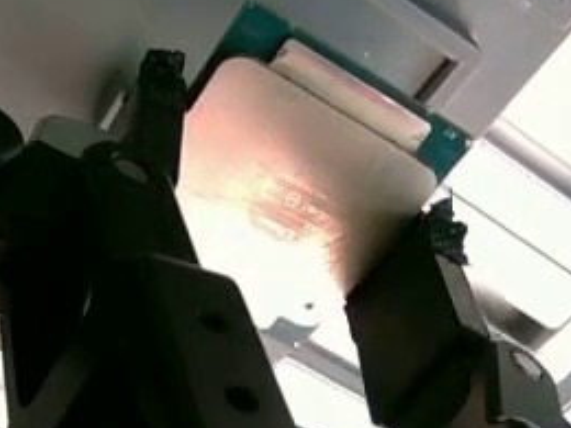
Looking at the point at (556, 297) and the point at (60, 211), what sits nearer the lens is the point at (60, 211).
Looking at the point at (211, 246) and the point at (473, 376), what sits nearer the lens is the point at (473, 376).
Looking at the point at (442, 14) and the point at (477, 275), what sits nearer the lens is the point at (442, 14).
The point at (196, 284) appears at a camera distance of 9.0 centimetres.
